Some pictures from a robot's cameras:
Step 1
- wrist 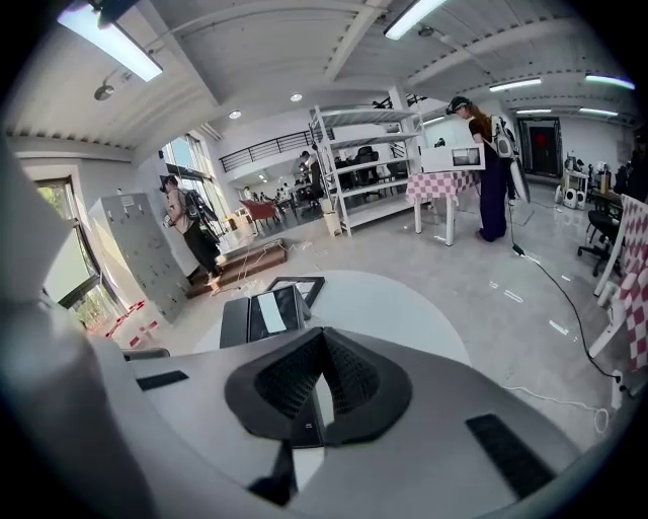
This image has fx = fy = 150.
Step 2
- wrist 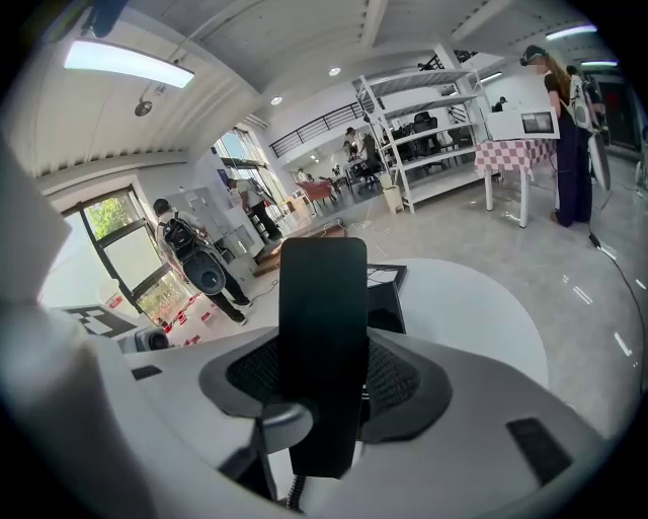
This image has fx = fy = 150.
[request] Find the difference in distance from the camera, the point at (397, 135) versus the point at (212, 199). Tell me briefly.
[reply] Looks like 0.66 m.
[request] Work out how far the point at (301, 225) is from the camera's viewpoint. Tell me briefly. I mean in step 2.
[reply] Maybe 3.04 m.
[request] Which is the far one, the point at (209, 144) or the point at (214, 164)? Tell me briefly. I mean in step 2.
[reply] The point at (214, 164) is further.
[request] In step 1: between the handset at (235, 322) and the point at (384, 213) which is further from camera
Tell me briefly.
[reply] The point at (384, 213).
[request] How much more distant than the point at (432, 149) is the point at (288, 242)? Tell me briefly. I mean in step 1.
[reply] Roughly 1.50 m farther from the camera.
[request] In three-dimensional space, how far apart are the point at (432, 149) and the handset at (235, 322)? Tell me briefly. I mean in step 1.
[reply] Close to 1.90 m.
